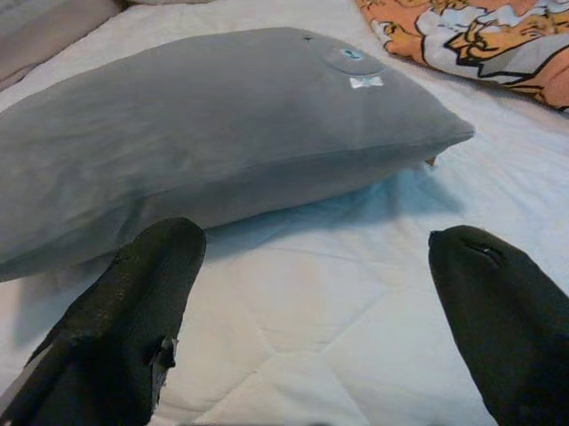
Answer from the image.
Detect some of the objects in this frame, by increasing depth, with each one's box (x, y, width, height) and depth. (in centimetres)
gray pillow: [0, 28, 473, 251]; 27.9 cm
orange cartoon print pillow: [356, 0, 213, 113]; 47.9 cm

